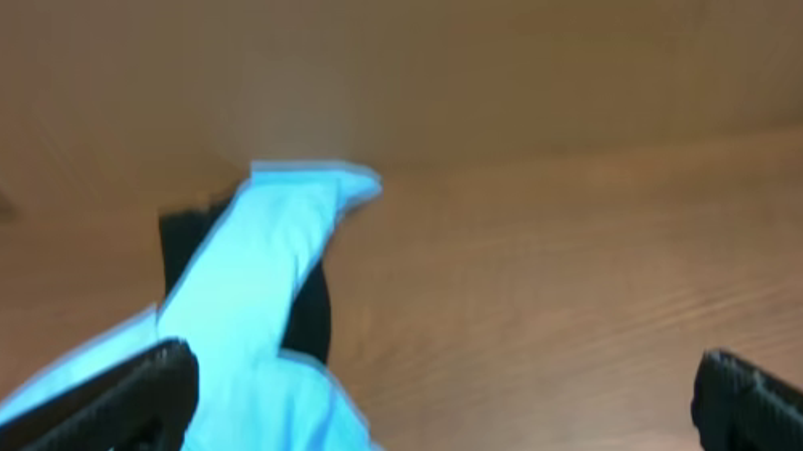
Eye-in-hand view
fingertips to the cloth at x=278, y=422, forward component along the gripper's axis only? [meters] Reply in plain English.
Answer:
For the fingertips to be even with the cloth at x=278, y=422, the arm must advance 0.19 m.
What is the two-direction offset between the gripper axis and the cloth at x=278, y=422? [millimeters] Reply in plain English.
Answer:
To center the cloth at x=278, y=422 on the tool axis, the gripper moves 125 mm left and 249 mm down.
